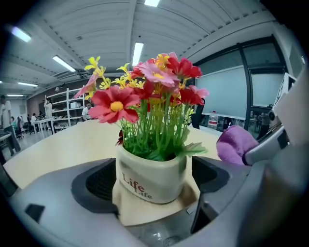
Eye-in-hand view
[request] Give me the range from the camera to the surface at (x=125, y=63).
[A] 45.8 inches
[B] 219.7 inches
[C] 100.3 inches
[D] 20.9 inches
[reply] [C] 100.3 inches
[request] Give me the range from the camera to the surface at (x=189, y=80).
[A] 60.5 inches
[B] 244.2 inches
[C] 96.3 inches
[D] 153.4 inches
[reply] [C] 96.3 inches
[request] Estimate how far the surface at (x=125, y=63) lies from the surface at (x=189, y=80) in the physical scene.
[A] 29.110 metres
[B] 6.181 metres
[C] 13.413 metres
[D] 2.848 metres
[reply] [D] 2.848 metres
